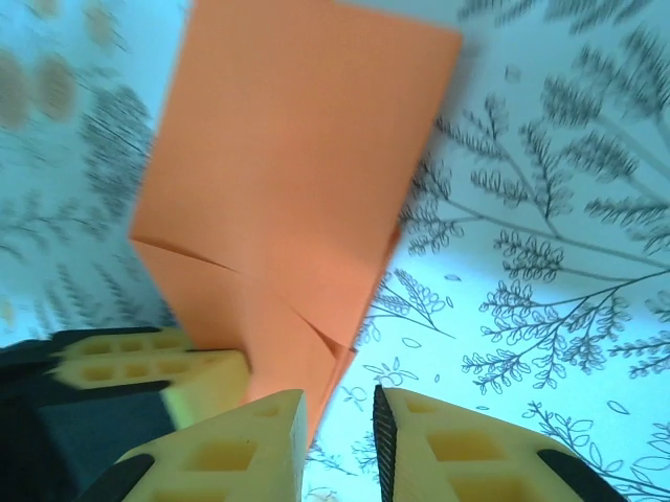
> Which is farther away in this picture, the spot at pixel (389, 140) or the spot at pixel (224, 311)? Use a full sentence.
Seen from the camera, of the spot at pixel (389, 140) and the spot at pixel (224, 311) the further one is the spot at pixel (224, 311).
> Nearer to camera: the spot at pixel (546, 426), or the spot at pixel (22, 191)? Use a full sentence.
Of the spot at pixel (546, 426) and the spot at pixel (22, 191), the shallower in depth is the spot at pixel (546, 426).
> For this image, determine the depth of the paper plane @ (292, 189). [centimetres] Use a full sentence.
Looking through the camera, the paper plane @ (292, 189) is about 13.9 centimetres away.
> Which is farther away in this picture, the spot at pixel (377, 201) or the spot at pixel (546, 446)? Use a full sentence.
In terms of distance to the camera, between the spot at pixel (377, 201) and the spot at pixel (546, 446) the larger belongs to the spot at pixel (377, 201).
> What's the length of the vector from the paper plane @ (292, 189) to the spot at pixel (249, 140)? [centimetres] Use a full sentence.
Measured point to point, the paper plane @ (292, 189) and the spot at pixel (249, 140) are 2.2 centimetres apart.
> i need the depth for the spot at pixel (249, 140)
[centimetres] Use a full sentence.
The distance from the camera to the spot at pixel (249, 140) comes out to 13.9 centimetres.
